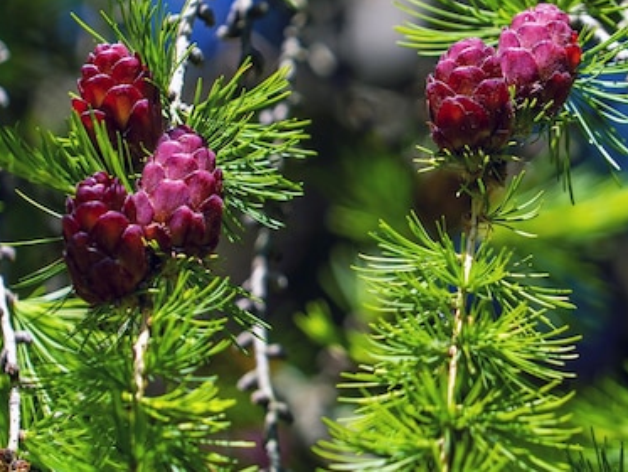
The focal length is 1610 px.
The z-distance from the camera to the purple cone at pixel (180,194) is 28.7 cm.
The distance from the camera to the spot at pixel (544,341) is 29.6 cm.
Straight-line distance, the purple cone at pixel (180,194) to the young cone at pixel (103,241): 1.6 cm.
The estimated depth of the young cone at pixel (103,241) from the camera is 28.5 cm.
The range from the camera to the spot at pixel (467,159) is 30.9 cm.
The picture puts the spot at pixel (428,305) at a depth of 29.7 cm.
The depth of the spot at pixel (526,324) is 29.6 cm.
